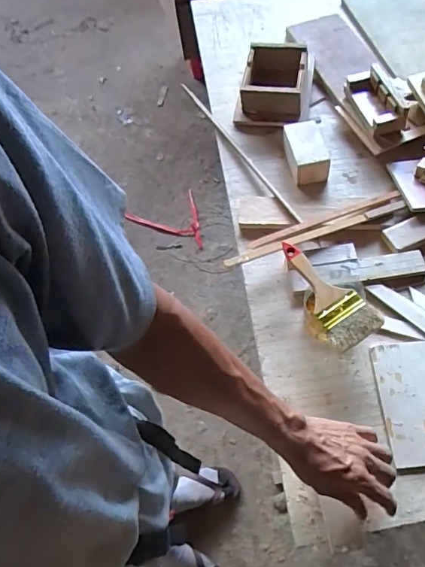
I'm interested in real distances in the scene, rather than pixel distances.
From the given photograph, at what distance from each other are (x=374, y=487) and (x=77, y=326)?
37.1 centimetres

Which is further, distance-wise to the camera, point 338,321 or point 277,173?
point 277,173

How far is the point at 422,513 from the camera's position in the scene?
532 millimetres

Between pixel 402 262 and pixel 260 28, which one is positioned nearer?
pixel 402 262

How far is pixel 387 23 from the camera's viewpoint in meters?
1.051

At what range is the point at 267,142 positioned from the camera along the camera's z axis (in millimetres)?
892

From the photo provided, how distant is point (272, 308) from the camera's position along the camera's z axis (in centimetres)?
69.7

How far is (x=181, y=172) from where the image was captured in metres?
1.965

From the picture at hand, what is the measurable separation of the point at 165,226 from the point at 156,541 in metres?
1.420

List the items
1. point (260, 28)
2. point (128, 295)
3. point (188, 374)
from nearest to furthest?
point (128, 295) < point (188, 374) < point (260, 28)

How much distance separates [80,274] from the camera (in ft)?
0.973

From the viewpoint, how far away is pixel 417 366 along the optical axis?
0.622 metres

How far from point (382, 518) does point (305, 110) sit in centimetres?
77.8

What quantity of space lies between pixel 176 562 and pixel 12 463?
114.1 cm

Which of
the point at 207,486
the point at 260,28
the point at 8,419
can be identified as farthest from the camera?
the point at 207,486

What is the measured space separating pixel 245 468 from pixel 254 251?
2.890 feet

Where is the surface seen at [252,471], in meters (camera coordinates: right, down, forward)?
(0.125, 0.568, 1.329)

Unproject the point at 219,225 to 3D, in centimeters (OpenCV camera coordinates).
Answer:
(3.5, -22.8, 179.0)

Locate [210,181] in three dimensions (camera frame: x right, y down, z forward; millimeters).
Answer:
(3, -431, 1910)

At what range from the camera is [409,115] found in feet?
2.739

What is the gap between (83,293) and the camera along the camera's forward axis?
0.310 meters

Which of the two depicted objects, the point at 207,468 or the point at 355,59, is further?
the point at 207,468

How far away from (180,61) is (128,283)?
84.78 inches
